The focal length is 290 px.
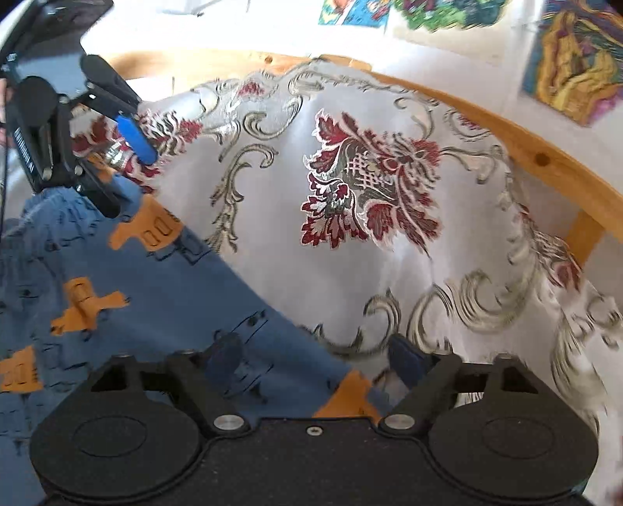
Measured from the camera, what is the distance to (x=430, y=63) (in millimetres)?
419

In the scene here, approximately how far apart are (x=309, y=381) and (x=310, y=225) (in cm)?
11.7

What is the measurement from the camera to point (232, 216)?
22.9 cm

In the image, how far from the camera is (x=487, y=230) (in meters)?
0.22

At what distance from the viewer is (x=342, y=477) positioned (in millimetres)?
41

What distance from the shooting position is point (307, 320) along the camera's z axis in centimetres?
20.5

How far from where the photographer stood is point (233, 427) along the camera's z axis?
0.175 feet

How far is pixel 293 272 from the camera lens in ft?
0.72

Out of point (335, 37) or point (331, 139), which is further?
point (335, 37)

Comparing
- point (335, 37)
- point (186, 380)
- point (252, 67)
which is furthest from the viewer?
point (335, 37)

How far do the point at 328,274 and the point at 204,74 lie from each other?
42.2 centimetres

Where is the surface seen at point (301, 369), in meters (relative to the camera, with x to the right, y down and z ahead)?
(-0.010, 0.068, 0.189)

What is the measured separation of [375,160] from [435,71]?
369 millimetres

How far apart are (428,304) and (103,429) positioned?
180 mm

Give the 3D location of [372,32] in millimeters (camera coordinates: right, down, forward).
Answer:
(127, -525, 479)

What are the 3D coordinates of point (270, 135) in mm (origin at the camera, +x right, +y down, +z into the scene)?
(-43, -129, 258)

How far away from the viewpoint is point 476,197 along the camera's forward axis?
0.24 metres

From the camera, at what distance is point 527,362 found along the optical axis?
154mm

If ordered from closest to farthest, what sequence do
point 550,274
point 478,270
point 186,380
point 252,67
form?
point 186,380 → point 478,270 → point 550,274 → point 252,67

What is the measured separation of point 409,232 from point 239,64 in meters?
0.44

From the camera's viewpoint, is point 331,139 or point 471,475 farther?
point 331,139

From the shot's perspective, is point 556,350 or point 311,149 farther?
point 311,149

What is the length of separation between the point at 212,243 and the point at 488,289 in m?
0.22
